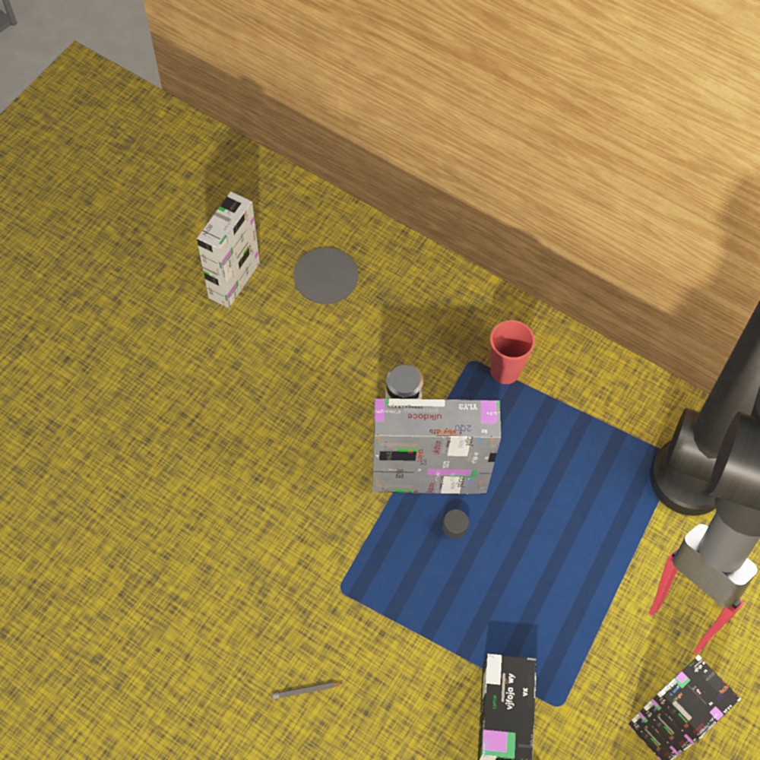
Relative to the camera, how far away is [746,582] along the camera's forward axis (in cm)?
134.4

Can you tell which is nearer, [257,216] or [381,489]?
[381,489]

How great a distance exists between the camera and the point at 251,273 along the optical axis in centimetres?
200.5

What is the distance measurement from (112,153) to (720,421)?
111.0 centimetres

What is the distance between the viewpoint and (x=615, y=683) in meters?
1.723

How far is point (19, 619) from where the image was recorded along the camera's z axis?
174.7 centimetres

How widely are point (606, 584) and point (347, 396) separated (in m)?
0.480

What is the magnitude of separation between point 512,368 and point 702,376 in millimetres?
561

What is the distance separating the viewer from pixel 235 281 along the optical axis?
1950mm

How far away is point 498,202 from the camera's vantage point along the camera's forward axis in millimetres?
2210

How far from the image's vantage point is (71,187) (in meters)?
2.077

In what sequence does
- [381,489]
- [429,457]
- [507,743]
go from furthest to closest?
[381,489] → [429,457] → [507,743]

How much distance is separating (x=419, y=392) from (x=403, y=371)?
38mm

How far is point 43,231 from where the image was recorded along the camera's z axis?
2.037 meters

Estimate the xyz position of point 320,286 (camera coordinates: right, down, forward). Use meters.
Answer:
(-0.096, -0.150, 1.995)

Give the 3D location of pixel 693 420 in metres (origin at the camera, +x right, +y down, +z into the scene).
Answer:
(0.436, 0.057, 1.727)

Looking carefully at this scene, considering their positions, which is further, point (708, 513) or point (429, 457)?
point (708, 513)

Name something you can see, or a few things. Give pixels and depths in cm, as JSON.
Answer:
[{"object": "box", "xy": [684, 710], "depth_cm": 151.1}]
